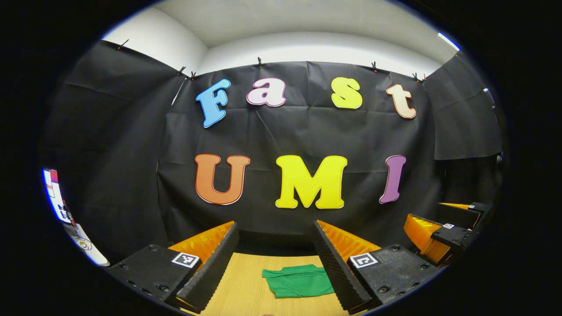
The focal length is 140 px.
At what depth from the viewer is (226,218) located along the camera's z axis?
1.598 ft

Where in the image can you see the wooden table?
[239, 289]

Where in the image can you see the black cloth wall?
(307, 131)
